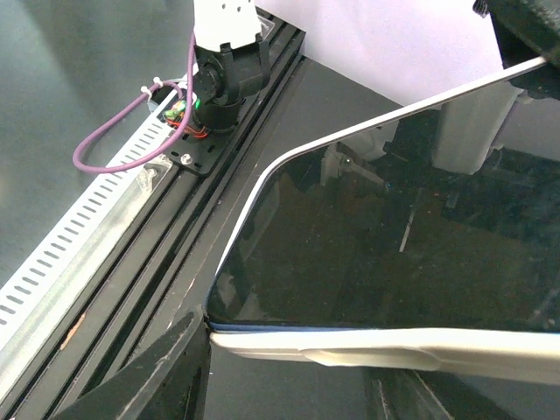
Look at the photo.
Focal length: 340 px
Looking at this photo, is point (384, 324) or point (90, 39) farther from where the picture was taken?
point (90, 39)
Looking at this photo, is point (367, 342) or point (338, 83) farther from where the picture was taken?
point (338, 83)
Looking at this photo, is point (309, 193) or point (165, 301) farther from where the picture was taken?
point (165, 301)
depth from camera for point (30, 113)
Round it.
45 centimetres
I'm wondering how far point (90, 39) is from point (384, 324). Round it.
64 centimetres
